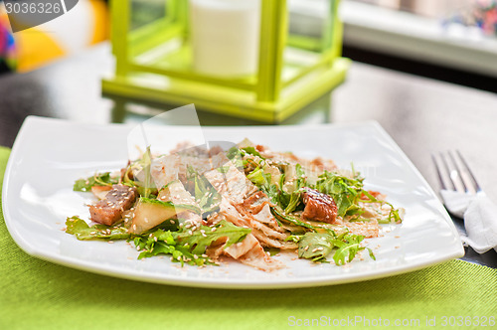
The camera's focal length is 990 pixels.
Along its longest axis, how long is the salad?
It's 7.3in long.
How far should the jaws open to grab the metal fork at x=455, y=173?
Around 1.0in across.
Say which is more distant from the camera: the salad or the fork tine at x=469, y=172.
The fork tine is farther.
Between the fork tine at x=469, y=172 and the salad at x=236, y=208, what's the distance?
It's about 8.1in.
